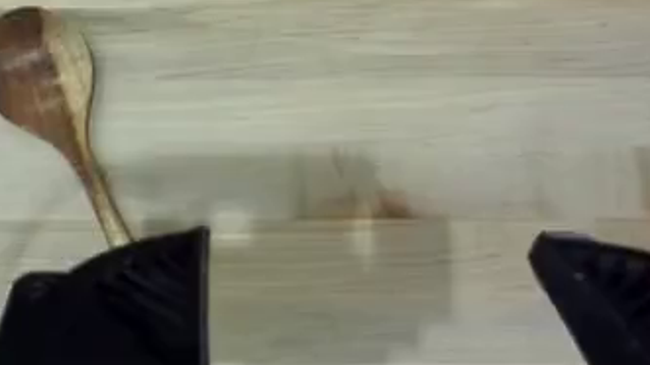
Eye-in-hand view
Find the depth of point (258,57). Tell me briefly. Point (258,57) sits 46cm from the camera.
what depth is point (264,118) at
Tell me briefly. The estimated depth of point (264,118) from the camera is 46cm.
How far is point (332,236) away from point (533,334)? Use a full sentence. The direct distance between point (332,236) and point (533,334) works out to 14cm.
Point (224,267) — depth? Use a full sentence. The distance from the camera to point (224,267) comes out to 45cm.
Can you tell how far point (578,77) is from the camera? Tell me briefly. Along the camera's viewing axis, point (578,77) is 49cm out.
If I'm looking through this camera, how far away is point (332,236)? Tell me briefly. Along the camera's viewing axis, point (332,236) is 46cm out.
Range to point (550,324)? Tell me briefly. The photo places point (550,324) at a depth of 48cm.
